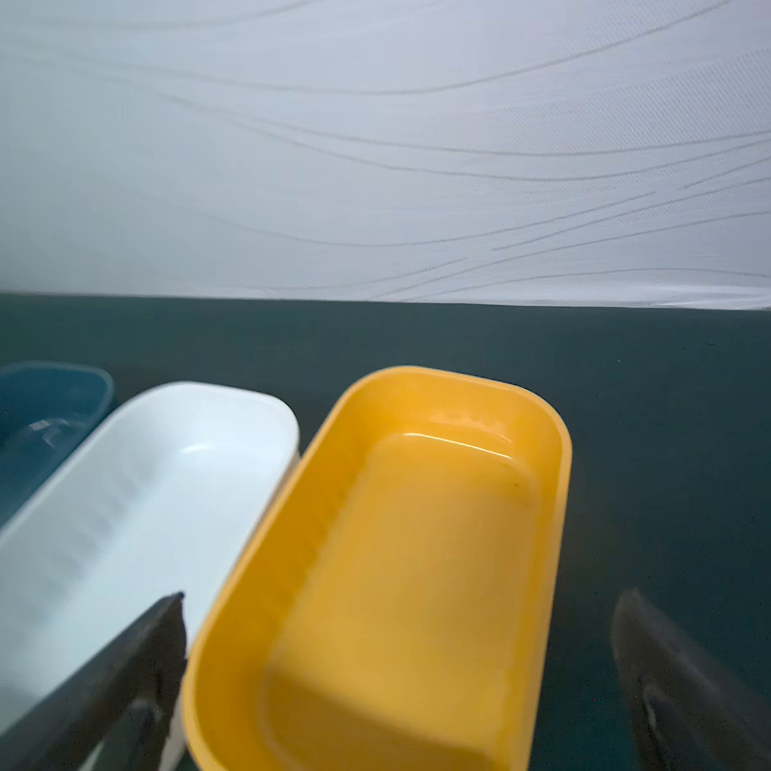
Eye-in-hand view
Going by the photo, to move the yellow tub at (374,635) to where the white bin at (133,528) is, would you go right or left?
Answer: Left.
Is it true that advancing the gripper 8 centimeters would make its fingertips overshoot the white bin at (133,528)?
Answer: No.
